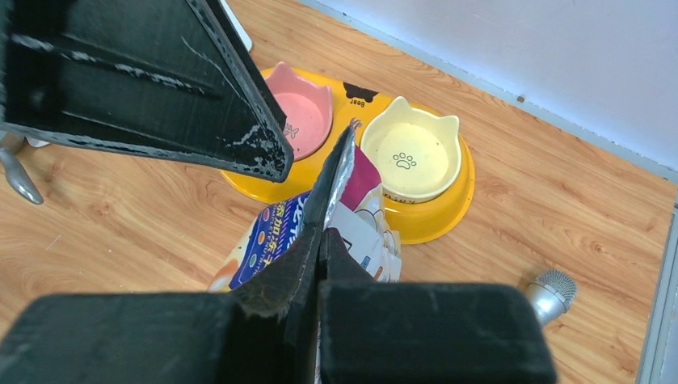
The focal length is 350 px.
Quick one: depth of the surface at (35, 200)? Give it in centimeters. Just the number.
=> 40.3
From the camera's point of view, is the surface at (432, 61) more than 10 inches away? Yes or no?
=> Yes.
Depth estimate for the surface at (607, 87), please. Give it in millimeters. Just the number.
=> 472
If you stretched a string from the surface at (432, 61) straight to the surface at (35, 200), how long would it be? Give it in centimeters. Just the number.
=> 57.9
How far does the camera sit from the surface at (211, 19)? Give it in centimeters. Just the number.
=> 9.6
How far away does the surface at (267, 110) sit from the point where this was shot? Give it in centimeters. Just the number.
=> 11.7
